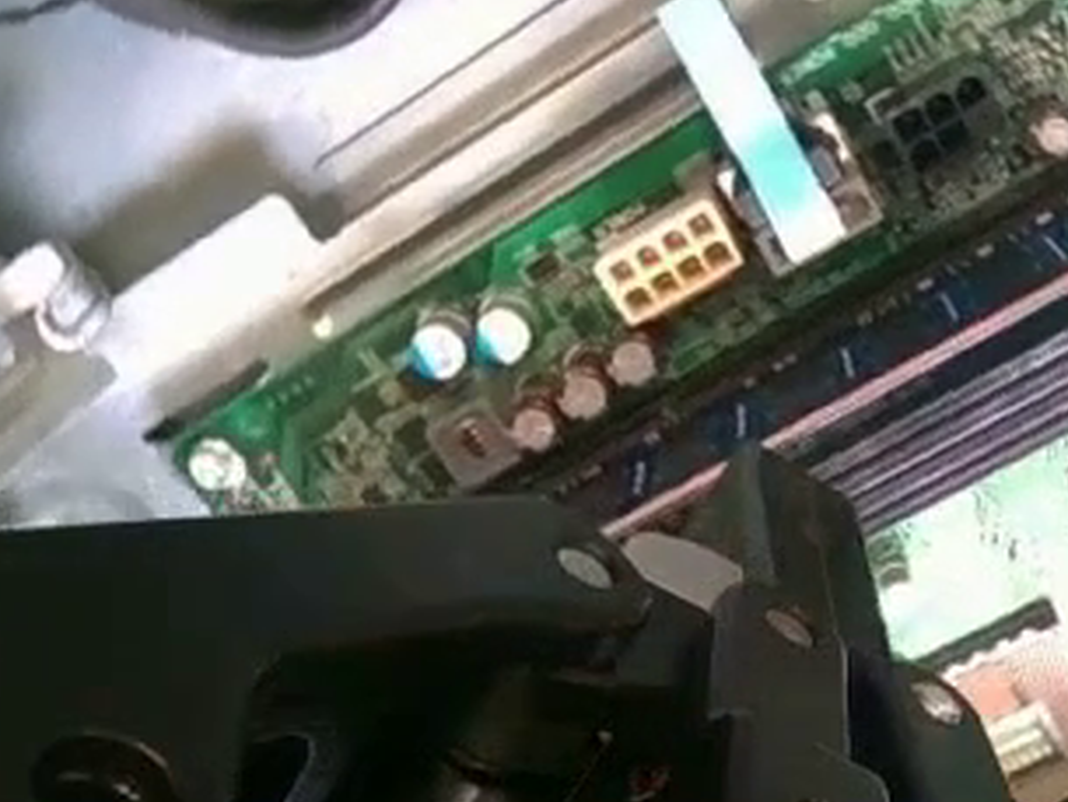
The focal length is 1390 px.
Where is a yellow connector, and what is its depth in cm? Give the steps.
Pixel: (677, 257)
Opposite edges: (606, 296), (731, 225)
Size in the image = √((731 - 606)² + (296 - 225)²) = 144 px
Physical size ≈ 1.9 cm
Depth = focal length · physical size / size in the image = 1390 · 1.9 / 144 = 18.3 cm
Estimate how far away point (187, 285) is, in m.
0.206
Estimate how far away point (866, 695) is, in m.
0.123
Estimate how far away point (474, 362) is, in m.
0.205
